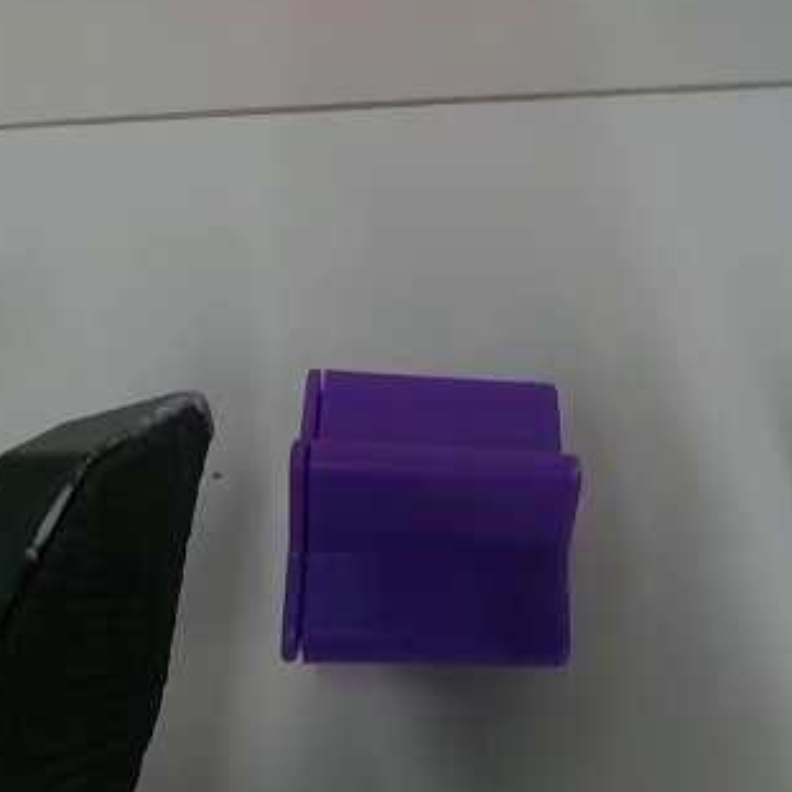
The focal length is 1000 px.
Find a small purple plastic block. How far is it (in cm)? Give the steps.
Location: (434, 487)
Edge pixels: (291, 515), (571, 528)
Apparent size = √((571 − 291)² + (528 − 515)²) = 280 px
Physical size ≈ 3.3 cm
Distance = focal length × physical size ÷ apparent size = 1000 × 3.3 ÷ 280 = 11.8 cm
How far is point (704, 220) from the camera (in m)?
0.172
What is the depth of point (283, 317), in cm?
15.2
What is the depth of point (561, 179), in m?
0.174
